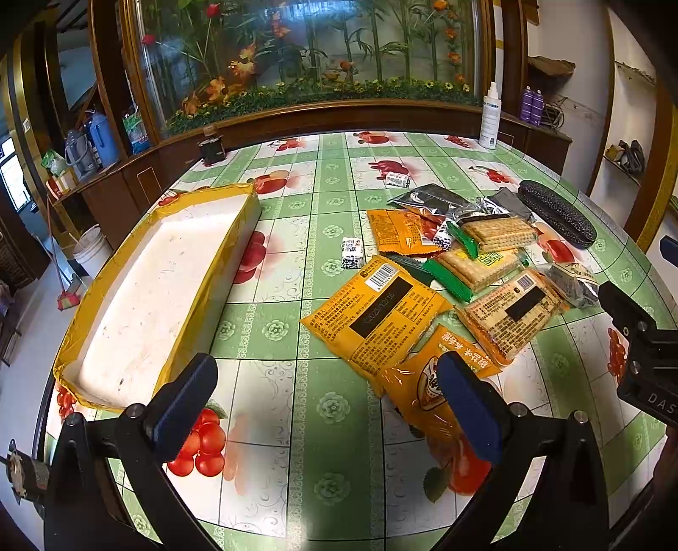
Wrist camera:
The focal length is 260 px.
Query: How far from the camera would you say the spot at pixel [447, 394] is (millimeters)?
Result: roughly 91 mm
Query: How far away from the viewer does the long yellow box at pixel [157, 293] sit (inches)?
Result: roughly 10.0 in
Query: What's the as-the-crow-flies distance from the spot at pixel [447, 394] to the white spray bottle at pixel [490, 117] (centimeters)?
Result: roughly 63.0 cm
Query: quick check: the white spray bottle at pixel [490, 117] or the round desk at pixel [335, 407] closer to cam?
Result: the round desk
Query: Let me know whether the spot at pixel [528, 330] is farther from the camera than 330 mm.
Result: no
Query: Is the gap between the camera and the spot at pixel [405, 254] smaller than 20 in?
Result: yes
